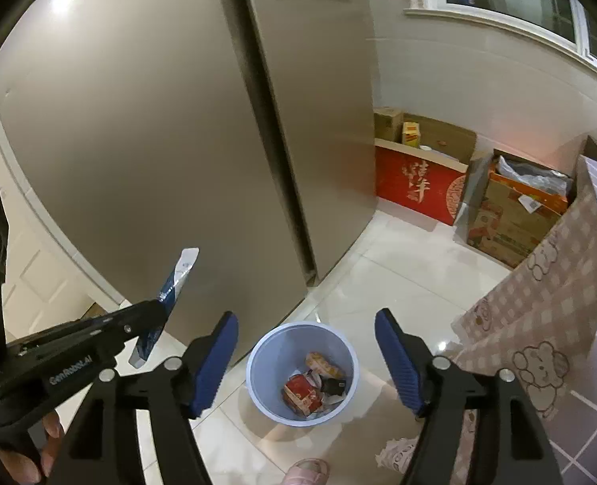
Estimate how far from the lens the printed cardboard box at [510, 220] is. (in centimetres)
66.2 centimetres
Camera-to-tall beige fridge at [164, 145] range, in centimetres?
32.9 centimetres
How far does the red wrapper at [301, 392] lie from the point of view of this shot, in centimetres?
59.6 centimetres
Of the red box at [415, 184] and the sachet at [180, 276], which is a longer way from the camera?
the red box
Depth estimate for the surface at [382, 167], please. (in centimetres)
104.9 centimetres
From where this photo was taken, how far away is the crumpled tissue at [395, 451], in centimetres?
27.9 centimetres
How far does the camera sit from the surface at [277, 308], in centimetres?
77.4 centimetres
